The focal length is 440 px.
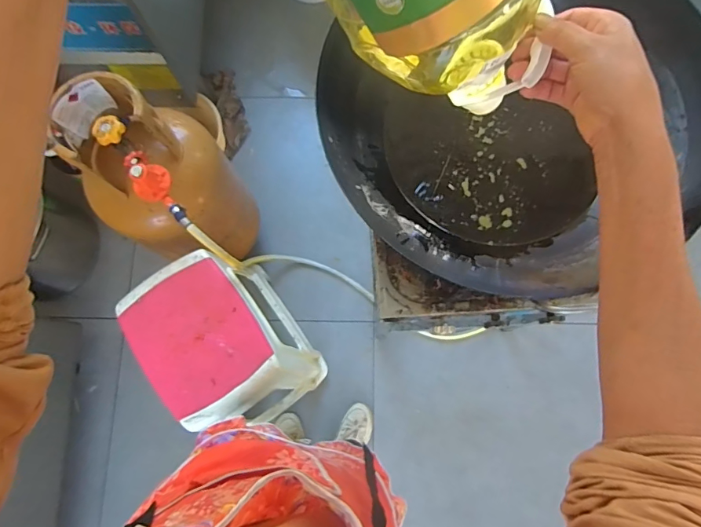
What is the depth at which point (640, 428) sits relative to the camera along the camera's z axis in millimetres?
283

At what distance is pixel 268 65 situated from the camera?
192.3cm

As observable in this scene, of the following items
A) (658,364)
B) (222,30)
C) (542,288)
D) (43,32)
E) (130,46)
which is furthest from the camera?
(222,30)

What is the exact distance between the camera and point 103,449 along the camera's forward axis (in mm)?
1373

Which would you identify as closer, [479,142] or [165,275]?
[479,142]

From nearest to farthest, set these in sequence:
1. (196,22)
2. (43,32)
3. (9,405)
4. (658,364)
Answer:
(43,32), (9,405), (658,364), (196,22)

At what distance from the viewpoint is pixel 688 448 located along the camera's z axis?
0.846 ft

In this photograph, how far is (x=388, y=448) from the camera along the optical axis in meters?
1.399

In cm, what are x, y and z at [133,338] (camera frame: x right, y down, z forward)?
(-46.6, 16.3, 97.0)

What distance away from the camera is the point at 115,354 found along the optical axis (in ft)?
4.753

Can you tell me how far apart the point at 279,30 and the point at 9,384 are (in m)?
1.919

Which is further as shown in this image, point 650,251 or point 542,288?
point 542,288

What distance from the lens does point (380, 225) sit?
0.633 m

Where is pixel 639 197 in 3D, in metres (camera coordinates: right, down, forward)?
(0.193, -0.044, 0.288)

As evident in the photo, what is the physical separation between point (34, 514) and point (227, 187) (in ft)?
3.104

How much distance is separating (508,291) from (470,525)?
1.005m

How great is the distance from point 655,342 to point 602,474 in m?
0.092

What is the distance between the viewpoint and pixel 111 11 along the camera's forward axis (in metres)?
1.130

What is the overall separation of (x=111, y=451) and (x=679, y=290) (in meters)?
1.554

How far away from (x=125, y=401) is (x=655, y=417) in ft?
4.904

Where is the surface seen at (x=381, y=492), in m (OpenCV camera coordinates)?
(0.050, 0.367, 0.700)

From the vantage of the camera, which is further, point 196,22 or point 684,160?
point 196,22

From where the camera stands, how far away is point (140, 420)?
4.653ft
